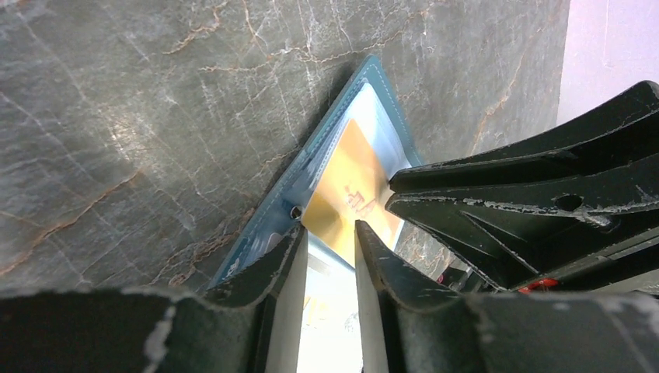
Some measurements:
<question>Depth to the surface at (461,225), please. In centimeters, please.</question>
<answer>Looks like 17 centimeters.</answer>
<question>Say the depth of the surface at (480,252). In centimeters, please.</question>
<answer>Depth: 18 centimeters.</answer>
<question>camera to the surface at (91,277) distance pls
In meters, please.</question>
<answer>0.10 meters or so.</answer>
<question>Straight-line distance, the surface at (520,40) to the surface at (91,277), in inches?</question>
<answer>It's about 15 inches.</answer>
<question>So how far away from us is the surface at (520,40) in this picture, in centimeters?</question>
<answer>Estimated at 33 centimeters.</answer>
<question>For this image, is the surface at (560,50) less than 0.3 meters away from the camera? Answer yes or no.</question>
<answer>no</answer>
